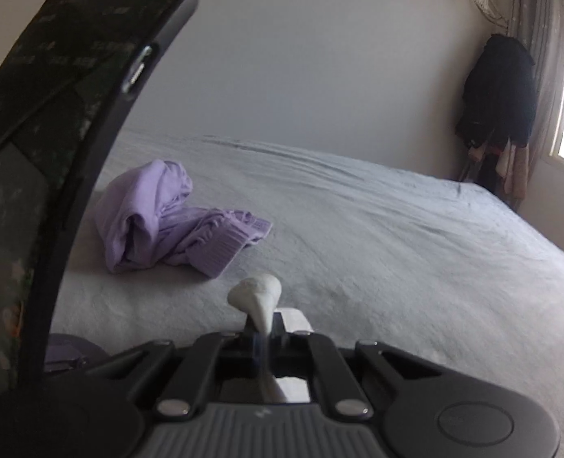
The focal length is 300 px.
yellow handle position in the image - Not in the image
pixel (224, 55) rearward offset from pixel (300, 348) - 39.8 inches
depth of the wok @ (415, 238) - Can't see any wok
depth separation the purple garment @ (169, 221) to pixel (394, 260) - 3.8 inches
